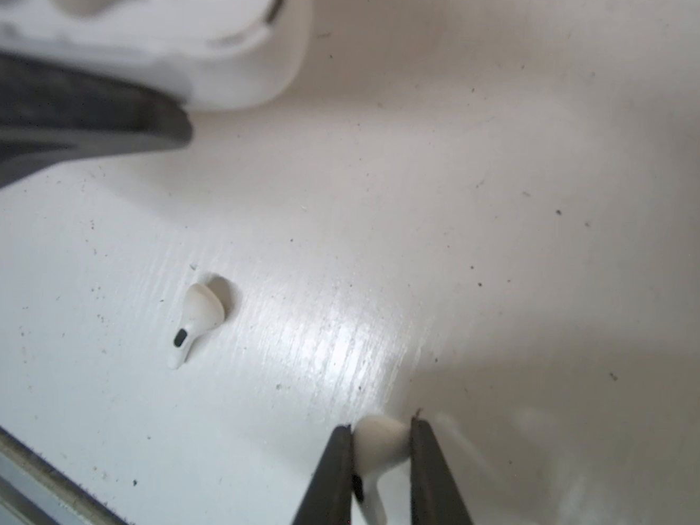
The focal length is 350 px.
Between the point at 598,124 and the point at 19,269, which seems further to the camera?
the point at 19,269

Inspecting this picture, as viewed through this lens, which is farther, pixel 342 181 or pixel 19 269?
pixel 19 269

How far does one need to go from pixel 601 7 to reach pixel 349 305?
0.112 meters

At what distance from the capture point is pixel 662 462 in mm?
95

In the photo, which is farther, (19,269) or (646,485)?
(19,269)

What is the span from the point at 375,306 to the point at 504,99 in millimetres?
72

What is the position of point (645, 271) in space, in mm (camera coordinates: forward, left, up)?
(94, -83, -2)

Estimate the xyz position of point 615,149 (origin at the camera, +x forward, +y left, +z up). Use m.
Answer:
(0.094, -0.076, 0.030)

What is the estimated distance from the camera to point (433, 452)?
83 mm

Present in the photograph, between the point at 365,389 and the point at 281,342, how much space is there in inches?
1.30

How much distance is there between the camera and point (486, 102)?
10.4 centimetres

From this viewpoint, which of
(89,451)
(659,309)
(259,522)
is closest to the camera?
(659,309)

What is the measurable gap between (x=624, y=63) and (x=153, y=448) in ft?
0.662

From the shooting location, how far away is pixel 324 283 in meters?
0.122

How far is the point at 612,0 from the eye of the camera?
9.3 cm

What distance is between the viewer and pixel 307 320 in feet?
0.408

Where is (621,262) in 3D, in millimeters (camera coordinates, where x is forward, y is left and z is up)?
(95, -77, 0)

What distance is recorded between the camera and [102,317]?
152 millimetres

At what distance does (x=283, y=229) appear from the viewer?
12.5 centimetres

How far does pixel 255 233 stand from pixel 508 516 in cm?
11.7

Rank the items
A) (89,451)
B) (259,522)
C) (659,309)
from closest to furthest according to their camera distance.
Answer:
(659,309), (259,522), (89,451)

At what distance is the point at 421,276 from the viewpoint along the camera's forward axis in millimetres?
112

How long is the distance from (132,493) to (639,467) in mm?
178
